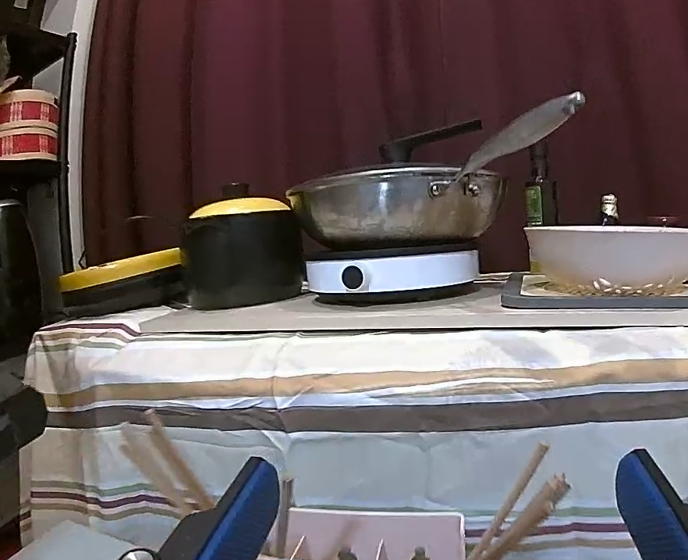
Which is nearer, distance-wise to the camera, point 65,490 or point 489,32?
point 65,490

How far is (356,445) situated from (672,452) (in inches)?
12.88

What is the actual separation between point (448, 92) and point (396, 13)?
0.25m

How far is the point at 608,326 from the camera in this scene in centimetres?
43.7

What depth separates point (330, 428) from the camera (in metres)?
0.49

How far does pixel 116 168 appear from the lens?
116.0 centimetres

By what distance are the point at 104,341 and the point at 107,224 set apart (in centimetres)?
58.5

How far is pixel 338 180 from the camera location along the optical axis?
57.4 cm

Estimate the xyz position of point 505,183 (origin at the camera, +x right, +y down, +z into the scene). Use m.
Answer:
(0.215, -0.135, 0.619)

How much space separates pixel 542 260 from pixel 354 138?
59.4 centimetres

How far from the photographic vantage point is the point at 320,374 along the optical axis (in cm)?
50.7

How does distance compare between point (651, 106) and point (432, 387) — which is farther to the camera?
point (651, 106)

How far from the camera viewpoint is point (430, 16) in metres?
0.91

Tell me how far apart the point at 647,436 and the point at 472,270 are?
1.095 ft

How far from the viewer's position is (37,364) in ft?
2.50

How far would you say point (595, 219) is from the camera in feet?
2.75

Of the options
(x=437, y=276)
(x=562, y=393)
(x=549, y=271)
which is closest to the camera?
(x=562, y=393)

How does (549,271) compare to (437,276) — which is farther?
(437,276)

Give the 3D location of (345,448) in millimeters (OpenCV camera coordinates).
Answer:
(-3, 178, 486)

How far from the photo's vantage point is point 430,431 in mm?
449

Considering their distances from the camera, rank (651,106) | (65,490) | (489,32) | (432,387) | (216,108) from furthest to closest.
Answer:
1. (216,108)
2. (489,32)
3. (651,106)
4. (65,490)
5. (432,387)

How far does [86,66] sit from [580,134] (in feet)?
4.22

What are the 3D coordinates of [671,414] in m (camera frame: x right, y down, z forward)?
(0.303, 0.122, 0.357)
